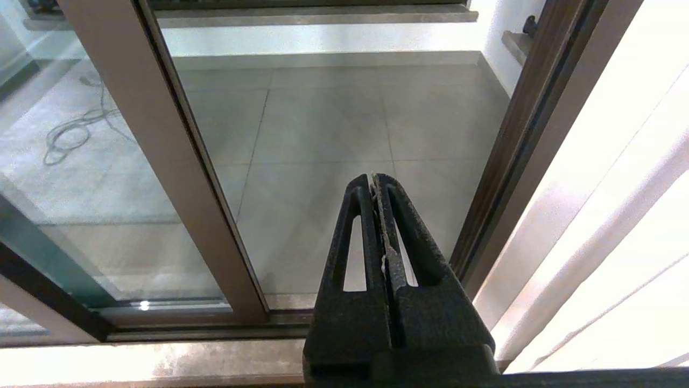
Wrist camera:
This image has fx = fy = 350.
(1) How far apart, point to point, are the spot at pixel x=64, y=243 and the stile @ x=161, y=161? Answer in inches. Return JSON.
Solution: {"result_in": 17.5}
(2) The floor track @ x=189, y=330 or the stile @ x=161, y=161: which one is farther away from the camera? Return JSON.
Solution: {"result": "floor track"}
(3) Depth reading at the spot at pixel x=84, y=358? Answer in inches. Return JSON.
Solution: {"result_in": 36.7}
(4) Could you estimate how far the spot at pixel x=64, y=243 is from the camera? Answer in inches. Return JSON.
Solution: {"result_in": 30.3}
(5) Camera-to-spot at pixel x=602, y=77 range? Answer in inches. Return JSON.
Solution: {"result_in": 13.4}
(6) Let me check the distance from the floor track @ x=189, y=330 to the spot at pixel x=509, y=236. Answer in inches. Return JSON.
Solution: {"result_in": 34.3}
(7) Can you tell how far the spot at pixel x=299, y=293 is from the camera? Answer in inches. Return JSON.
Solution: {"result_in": 40.0}
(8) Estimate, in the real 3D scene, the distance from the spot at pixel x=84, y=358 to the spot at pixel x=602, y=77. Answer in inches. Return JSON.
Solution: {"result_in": 49.7}
